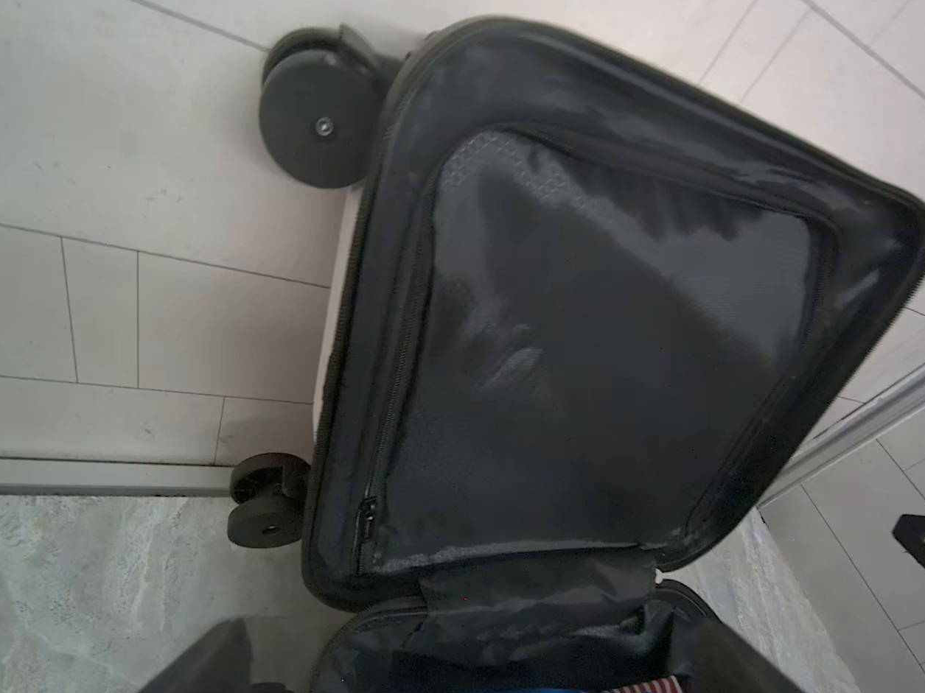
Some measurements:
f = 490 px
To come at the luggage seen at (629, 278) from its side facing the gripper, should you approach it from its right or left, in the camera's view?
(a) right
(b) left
(b) left
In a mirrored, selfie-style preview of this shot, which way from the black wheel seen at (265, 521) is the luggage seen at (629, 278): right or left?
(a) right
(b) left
(b) left
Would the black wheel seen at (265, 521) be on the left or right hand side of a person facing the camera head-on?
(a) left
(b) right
(b) right
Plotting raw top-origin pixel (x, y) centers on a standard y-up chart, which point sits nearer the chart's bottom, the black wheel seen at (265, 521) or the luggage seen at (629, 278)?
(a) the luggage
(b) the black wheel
(a) the luggage
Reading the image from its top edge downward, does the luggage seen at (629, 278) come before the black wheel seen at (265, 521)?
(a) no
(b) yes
(b) yes
